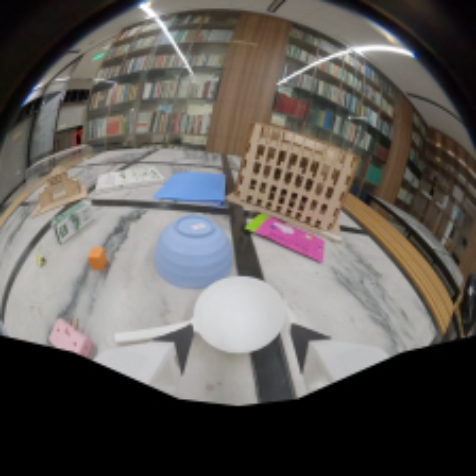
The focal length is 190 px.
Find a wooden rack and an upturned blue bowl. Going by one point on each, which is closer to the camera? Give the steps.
Wooden rack: at (294, 177), depth ≈ 49.9 cm
Upturned blue bowl: at (196, 251), depth ≈ 27.1 cm
Comparison: 27.1 < 49.9
Answer: upturned blue bowl
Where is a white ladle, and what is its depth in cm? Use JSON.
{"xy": [236, 313], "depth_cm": 22.7}
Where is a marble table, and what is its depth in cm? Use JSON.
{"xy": [351, 287], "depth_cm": 34.5}
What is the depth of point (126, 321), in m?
0.201
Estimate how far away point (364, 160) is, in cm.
237.8
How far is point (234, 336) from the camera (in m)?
0.198
